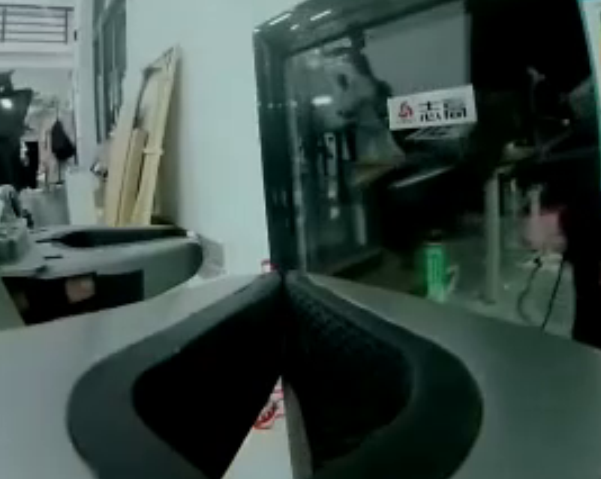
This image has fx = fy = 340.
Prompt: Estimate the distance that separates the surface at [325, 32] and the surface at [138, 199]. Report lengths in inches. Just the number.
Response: 69.9

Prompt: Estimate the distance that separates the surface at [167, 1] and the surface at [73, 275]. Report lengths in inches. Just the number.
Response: 83.9

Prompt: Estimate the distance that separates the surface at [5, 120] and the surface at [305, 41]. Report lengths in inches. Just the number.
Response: 94.6

